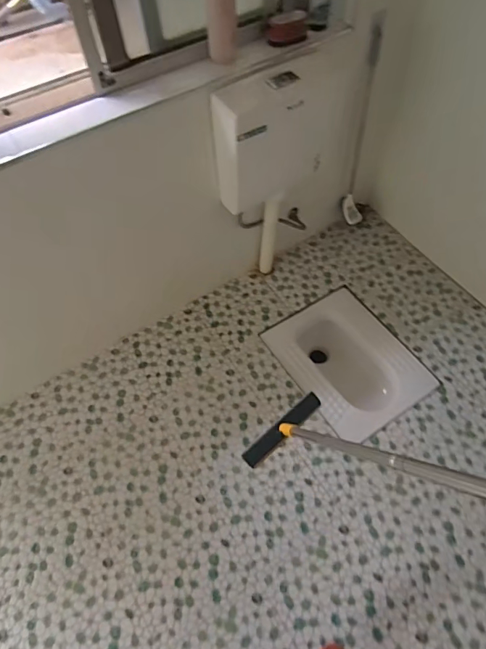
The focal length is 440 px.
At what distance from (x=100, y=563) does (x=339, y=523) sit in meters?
0.696

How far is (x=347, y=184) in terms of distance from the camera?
1.715 m

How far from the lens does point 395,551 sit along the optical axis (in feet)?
4.065

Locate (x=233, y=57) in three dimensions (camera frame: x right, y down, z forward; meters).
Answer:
(-0.023, -0.686, 1.122)

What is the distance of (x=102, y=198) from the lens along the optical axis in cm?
157.8

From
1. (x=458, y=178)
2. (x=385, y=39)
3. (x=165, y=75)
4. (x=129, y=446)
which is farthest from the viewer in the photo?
(x=458, y=178)

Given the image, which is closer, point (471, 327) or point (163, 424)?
point (163, 424)

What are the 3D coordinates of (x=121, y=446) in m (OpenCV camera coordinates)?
(-0.397, 0.397, 1.422)

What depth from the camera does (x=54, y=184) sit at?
1474 mm

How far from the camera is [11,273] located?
4.972 ft

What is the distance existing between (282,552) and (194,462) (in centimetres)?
36.8

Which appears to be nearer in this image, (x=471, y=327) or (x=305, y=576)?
(x=305, y=576)

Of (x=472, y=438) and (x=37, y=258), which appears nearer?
(x=472, y=438)

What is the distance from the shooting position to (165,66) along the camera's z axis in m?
1.087

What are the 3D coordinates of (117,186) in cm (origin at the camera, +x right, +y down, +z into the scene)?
(-45.4, -49.9, 157.1)

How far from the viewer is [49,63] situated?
1265 mm

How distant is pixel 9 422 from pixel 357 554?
3.903 ft

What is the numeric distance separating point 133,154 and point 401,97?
1052 mm

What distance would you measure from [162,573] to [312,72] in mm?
1436

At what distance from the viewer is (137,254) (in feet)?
5.592

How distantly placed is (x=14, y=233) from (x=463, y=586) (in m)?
1.740

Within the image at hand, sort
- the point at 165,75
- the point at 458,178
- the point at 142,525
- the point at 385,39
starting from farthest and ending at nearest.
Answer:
1. the point at 458,178
2. the point at 385,39
3. the point at 142,525
4. the point at 165,75

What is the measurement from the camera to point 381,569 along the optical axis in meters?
1.216
